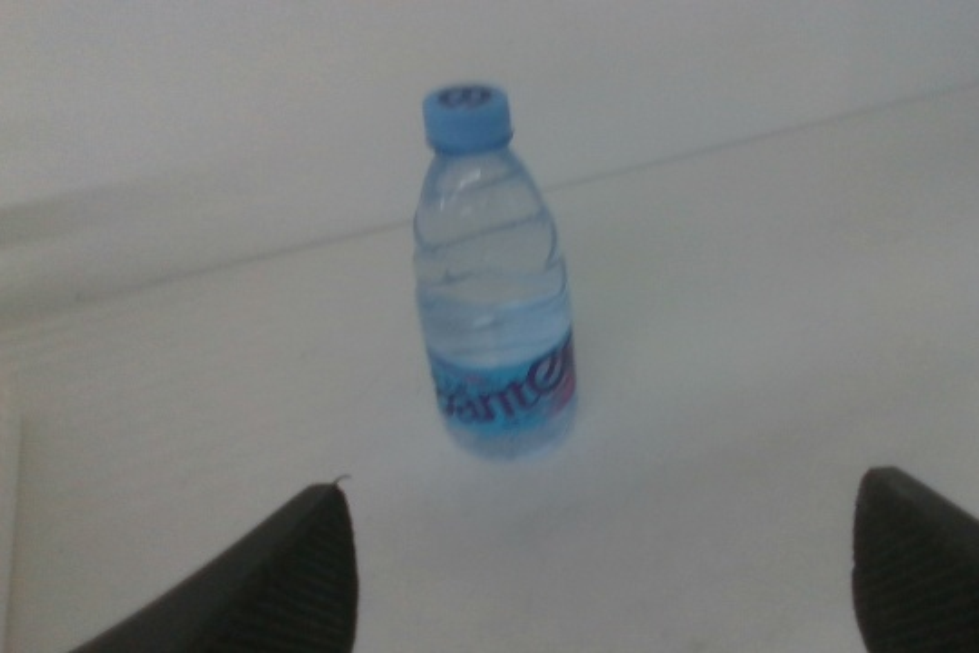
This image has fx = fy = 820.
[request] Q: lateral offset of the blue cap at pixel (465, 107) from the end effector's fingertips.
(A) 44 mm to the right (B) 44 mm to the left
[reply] B
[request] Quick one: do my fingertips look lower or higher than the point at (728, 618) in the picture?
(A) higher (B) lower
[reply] A
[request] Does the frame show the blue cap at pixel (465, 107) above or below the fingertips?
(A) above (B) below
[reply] A
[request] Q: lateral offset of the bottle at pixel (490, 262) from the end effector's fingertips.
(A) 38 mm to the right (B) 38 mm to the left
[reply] B
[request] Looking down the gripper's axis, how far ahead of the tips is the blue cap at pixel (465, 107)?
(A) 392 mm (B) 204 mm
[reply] B
